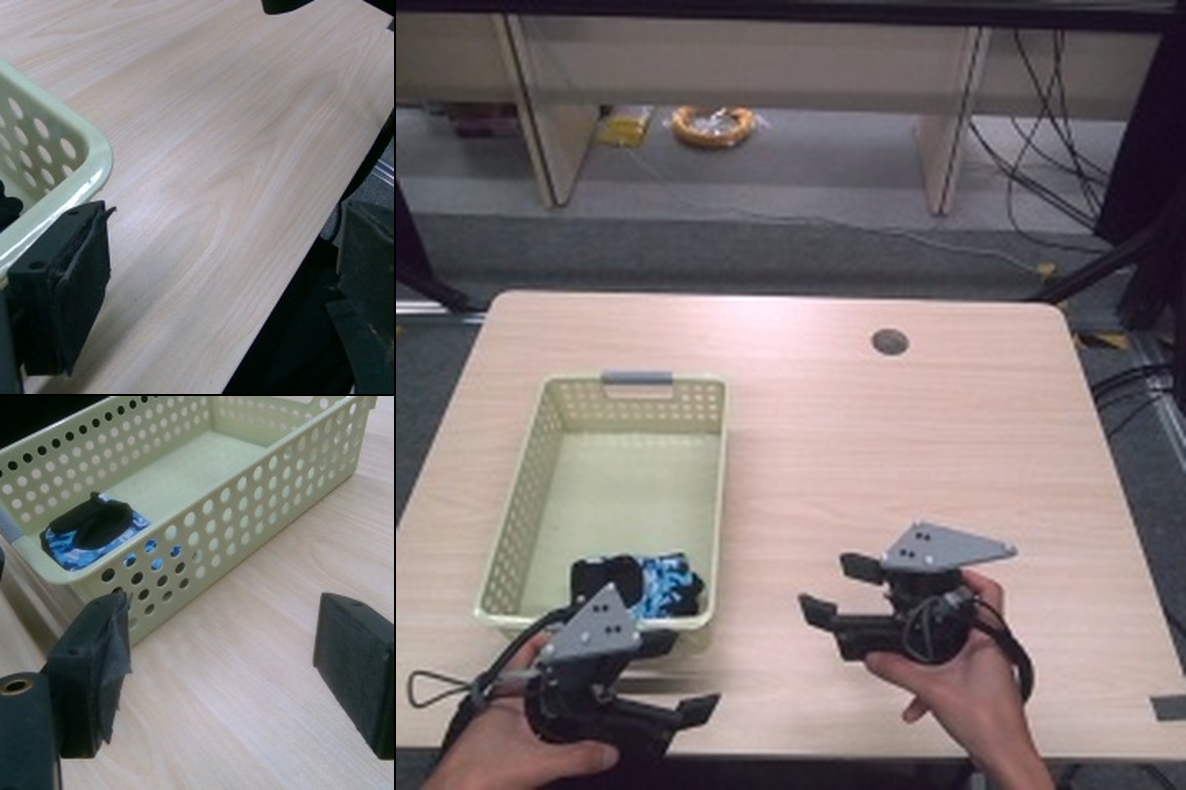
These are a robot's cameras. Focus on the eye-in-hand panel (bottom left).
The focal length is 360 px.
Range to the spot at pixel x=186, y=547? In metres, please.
About 0.225 m.

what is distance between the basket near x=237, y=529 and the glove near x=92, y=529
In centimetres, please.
Straight line: 11.5 cm.

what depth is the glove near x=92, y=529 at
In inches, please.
Approximately 11.0 in.

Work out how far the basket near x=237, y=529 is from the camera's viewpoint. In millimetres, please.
About 250 mm from the camera.

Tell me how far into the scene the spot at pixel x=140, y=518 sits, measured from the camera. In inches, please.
It's 11.6 in away.

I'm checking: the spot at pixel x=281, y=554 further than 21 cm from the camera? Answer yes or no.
yes

